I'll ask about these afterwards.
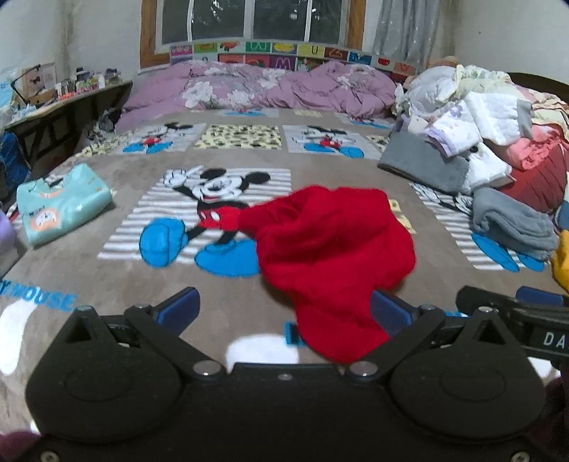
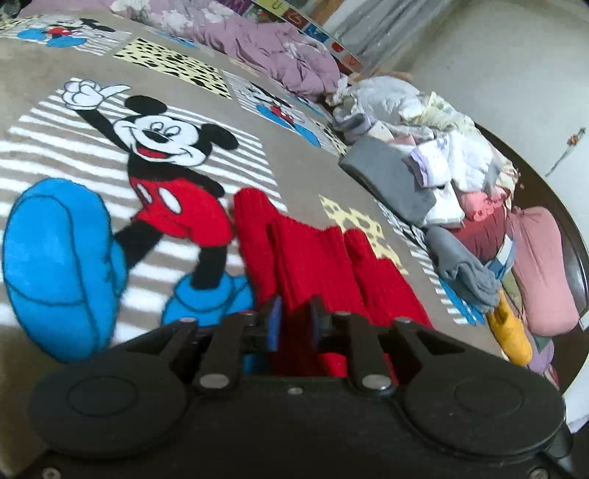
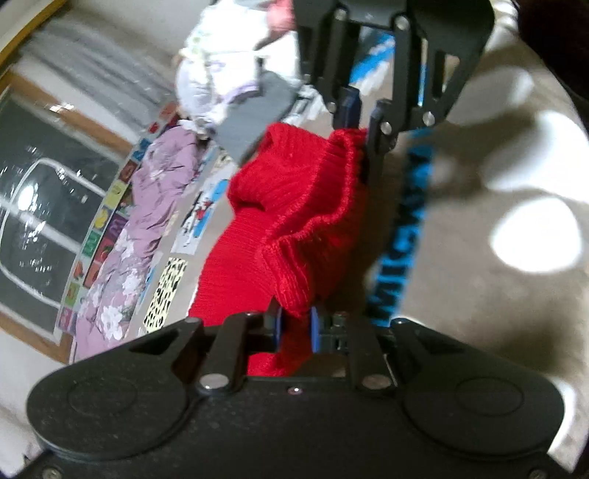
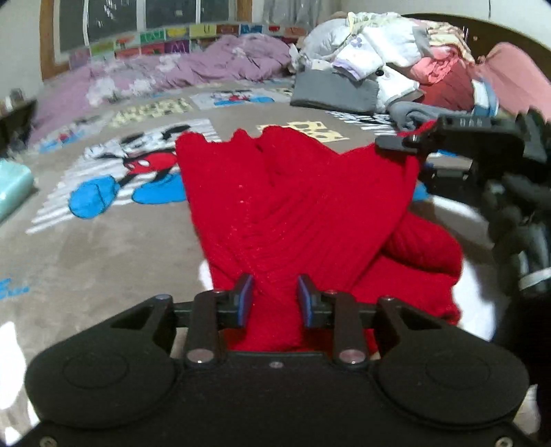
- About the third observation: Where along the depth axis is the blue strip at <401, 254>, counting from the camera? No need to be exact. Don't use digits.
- Two hundred thirteen millimetres
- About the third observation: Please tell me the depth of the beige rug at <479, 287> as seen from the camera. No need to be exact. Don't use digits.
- One hundred forty-nine millimetres
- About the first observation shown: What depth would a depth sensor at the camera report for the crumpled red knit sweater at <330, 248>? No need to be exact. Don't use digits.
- Two hundred sixty-four millimetres
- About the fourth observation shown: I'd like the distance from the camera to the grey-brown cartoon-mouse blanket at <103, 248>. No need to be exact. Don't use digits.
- One hundred ninety-five millimetres
